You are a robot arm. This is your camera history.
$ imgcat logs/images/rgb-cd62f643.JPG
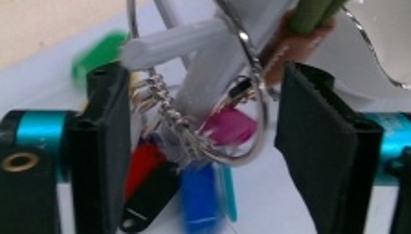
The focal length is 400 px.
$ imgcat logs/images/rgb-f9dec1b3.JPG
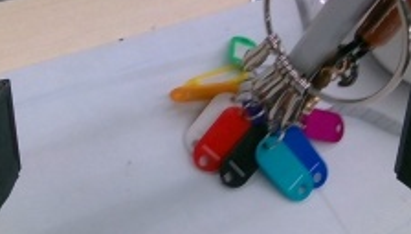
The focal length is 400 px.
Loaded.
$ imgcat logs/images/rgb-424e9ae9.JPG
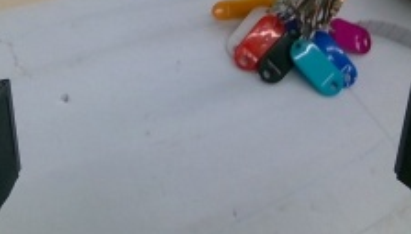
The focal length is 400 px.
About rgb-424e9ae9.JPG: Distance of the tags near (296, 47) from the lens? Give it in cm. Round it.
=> Around 29 centimetres.
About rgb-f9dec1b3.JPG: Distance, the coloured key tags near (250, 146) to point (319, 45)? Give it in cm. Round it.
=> Around 8 centimetres.
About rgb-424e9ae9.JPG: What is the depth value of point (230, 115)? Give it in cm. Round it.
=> Around 27 centimetres.
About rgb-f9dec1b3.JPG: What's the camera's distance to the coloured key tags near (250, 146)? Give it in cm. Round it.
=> Around 27 centimetres.
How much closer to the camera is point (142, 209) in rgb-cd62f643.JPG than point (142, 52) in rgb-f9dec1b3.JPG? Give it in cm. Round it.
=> 7 centimetres.
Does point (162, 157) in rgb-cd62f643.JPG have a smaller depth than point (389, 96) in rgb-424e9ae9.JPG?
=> Yes.
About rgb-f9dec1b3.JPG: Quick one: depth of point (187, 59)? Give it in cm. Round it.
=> Around 30 centimetres.
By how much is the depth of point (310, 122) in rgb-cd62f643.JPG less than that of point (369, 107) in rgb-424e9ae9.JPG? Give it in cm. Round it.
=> 21 centimetres.
